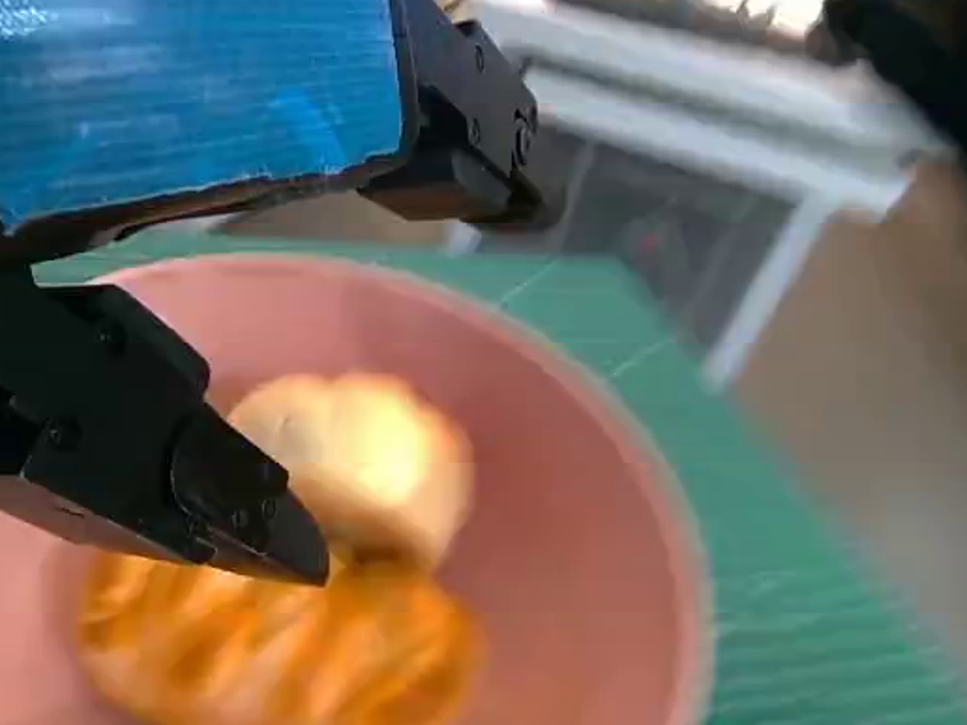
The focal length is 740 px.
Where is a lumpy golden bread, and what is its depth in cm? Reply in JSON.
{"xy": [195, 649], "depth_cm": 19.5}
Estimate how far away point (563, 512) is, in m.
0.24
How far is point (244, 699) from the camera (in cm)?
19.0
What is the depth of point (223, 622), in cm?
20.0
